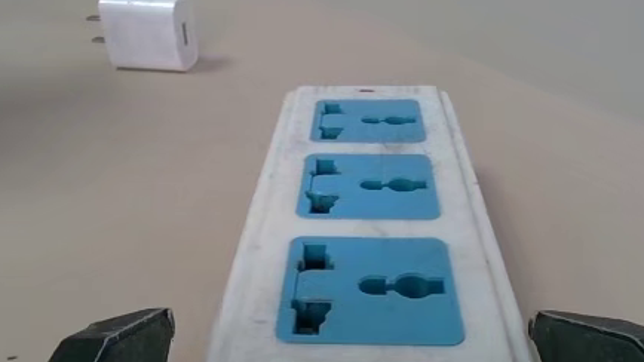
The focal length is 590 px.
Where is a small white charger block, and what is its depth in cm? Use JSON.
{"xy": [144, 31], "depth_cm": 28.9}
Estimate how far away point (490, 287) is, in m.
0.106
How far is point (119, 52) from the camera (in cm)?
30.0
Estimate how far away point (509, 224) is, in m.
0.183
